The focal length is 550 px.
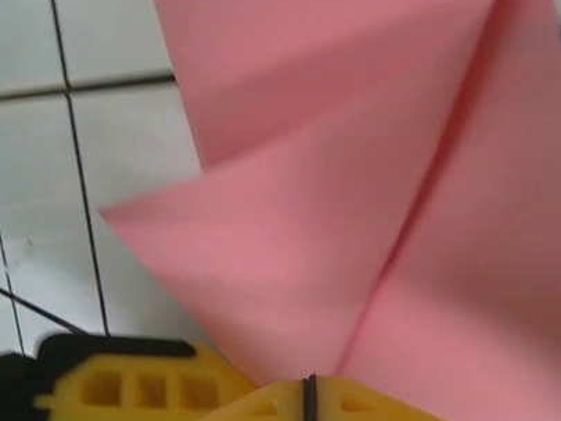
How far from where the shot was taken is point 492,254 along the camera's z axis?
99 millimetres

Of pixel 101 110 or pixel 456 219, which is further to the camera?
pixel 101 110

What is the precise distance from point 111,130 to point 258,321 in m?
0.09

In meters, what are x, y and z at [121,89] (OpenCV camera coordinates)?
(-0.050, -0.038, 0.173)

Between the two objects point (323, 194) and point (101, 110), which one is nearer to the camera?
point (323, 194)

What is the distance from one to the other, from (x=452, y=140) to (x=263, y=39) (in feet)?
0.17

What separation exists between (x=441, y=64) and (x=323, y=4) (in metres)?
0.03

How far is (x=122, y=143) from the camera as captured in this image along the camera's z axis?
0.18 meters

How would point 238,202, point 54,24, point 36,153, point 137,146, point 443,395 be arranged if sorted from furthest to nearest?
point 36,153 → point 54,24 → point 137,146 → point 238,202 → point 443,395

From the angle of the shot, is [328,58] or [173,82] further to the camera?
[173,82]

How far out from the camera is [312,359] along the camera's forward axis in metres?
0.13

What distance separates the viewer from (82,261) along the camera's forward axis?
220mm

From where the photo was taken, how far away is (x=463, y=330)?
0.11m

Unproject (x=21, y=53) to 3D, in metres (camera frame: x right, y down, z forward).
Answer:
(-0.102, -0.062, 0.217)

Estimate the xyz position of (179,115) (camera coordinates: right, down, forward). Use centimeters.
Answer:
(-2.8, -2.7, 15.5)

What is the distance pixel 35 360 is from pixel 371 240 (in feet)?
0.29

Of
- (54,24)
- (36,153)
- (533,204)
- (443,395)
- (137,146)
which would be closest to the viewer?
(533,204)

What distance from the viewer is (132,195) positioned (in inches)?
7.20

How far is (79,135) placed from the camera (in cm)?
19.9

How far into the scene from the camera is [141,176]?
0.18 meters

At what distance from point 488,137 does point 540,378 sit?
45 mm

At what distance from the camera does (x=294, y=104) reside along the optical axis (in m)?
0.12
